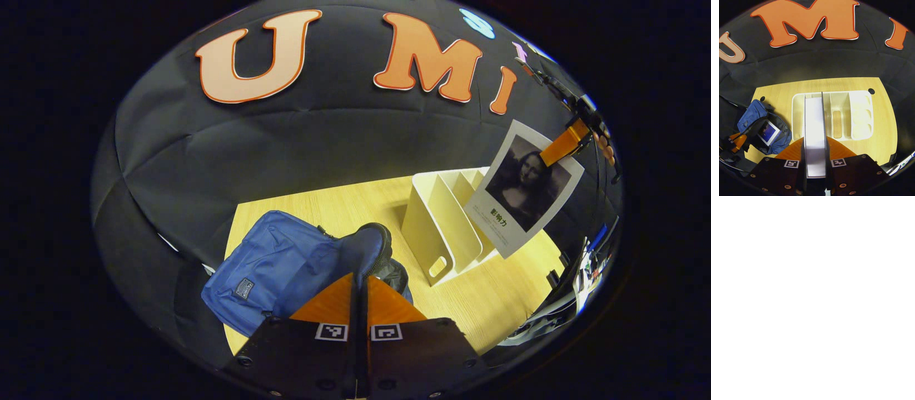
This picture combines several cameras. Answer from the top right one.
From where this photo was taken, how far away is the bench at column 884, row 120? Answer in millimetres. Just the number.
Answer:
438
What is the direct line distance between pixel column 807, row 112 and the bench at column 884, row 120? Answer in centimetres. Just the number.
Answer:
57.3
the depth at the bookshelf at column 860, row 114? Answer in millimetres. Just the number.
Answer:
327
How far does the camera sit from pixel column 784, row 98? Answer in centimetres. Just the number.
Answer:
60.6
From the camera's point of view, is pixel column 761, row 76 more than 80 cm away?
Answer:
no
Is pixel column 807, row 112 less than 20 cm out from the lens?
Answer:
yes
